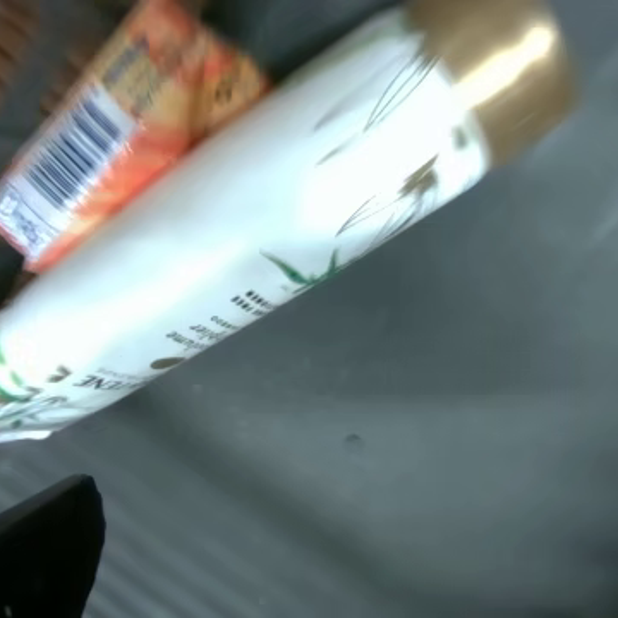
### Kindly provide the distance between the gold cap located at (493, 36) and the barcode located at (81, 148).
Approximately 3.9 inches.

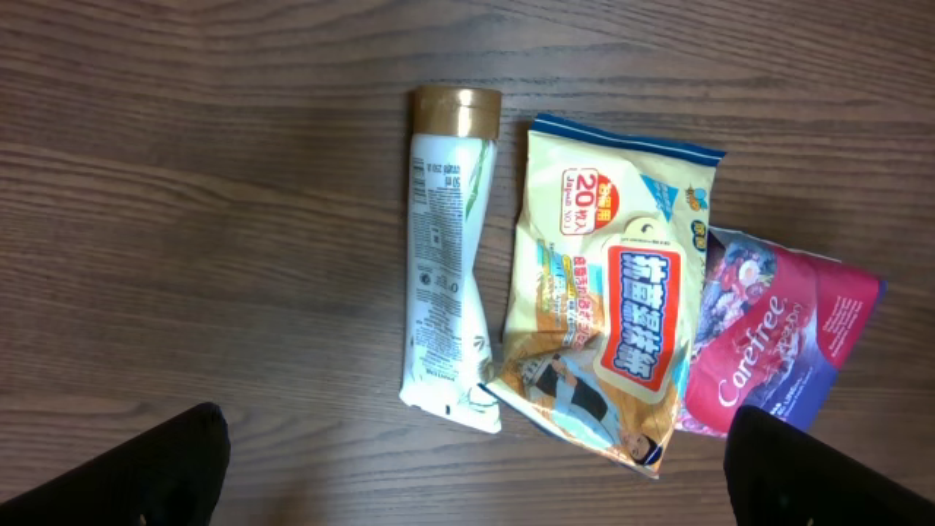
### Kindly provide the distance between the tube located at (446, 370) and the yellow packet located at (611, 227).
Approximately 5.2 inches.

